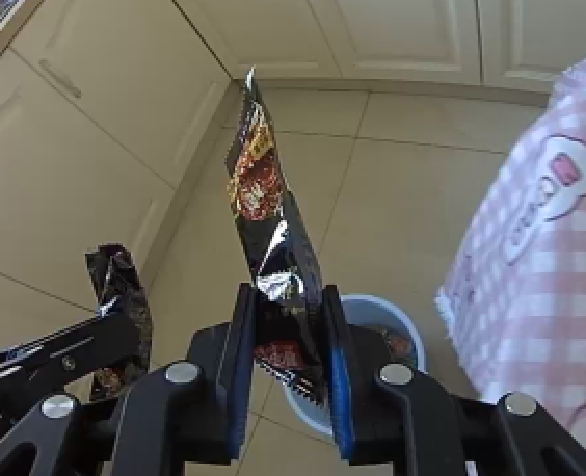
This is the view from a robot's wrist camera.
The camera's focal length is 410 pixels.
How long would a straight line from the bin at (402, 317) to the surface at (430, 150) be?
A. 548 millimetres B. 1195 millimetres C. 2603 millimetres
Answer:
A. 548 millimetres
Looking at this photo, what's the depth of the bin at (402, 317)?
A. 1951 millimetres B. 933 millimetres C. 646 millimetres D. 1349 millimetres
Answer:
C. 646 millimetres
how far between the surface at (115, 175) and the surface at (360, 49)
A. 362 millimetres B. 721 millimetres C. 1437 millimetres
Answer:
B. 721 millimetres
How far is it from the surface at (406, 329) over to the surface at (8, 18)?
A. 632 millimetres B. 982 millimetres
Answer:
B. 982 millimetres
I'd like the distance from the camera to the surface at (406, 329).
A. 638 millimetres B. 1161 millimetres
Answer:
A. 638 millimetres
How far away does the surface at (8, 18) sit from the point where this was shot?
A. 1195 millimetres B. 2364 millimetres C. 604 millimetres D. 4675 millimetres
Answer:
C. 604 millimetres
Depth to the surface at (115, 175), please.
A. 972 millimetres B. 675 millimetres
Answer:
A. 972 millimetres
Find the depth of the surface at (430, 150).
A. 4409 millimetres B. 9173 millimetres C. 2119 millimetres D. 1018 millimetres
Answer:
D. 1018 millimetres
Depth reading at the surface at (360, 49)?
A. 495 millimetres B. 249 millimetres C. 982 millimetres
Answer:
C. 982 millimetres
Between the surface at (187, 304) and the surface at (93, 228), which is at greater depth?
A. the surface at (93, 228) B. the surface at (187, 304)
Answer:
B. the surface at (187, 304)
